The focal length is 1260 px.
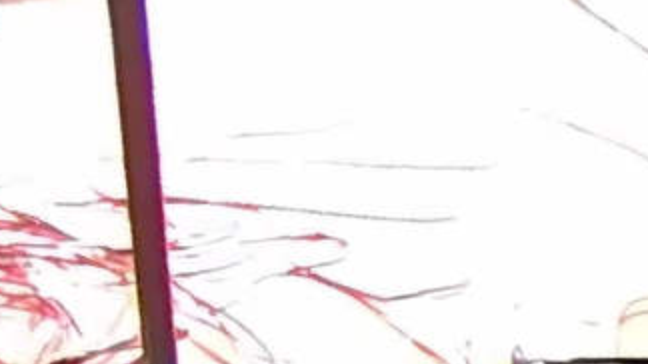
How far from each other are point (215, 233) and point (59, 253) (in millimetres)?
248

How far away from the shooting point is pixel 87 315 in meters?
1.890

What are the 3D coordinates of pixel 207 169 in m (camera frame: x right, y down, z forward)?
(-0.214, -0.023, 2.364)

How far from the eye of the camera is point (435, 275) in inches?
80.23

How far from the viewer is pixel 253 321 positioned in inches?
74.35

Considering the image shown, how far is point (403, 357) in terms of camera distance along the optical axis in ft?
5.823

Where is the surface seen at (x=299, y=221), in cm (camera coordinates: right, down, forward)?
(-4.2, 6.8, 217.8)

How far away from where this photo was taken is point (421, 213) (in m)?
2.235

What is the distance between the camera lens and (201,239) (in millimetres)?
2089

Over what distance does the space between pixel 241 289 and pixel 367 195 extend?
379mm

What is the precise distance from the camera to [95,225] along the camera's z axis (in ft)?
7.168

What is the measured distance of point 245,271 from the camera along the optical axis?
2.032 m

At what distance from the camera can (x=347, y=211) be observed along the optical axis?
2.265 m

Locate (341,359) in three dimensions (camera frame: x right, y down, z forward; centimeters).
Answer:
(2.4, 25.1, 177.7)
